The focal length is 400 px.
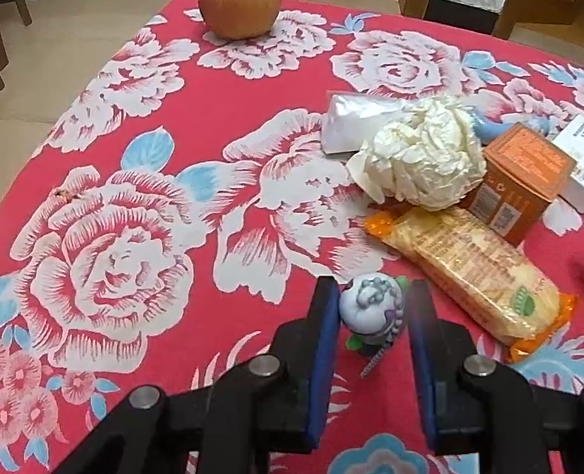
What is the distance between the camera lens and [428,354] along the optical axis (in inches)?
3.33

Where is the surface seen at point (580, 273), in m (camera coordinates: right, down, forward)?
(0.163, 0.026, 0.188)

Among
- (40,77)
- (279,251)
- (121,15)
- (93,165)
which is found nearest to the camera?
(279,251)

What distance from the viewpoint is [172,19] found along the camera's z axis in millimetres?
333

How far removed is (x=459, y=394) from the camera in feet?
0.241

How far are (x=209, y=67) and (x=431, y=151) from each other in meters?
0.198

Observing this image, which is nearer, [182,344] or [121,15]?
[182,344]

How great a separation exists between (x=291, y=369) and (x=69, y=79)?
4.798 feet

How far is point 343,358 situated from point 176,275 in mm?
84

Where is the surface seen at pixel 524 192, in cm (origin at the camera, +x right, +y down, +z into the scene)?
(11.0, -2.0, 16.8)

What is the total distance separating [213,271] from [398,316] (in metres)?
0.097

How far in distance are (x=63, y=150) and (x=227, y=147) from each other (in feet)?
0.365

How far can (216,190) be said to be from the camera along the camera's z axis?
0.213m

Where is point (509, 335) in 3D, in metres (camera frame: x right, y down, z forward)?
(0.092, 0.046, 0.153)

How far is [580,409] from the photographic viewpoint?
59mm

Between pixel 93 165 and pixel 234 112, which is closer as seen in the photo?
pixel 93 165

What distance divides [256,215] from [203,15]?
0.631 ft

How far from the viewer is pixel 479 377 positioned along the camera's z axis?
2.87 inches

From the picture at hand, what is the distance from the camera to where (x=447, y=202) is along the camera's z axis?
0.570 feet

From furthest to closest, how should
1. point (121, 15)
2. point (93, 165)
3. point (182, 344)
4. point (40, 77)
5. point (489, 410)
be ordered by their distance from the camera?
point (121, 15) > point (40, 77) > point (93, 165) > point (182, 344) > point (489, 410)

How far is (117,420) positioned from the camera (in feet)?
0.233

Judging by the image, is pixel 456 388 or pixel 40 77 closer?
pixel 456 388

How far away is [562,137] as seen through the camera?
23.0 cm
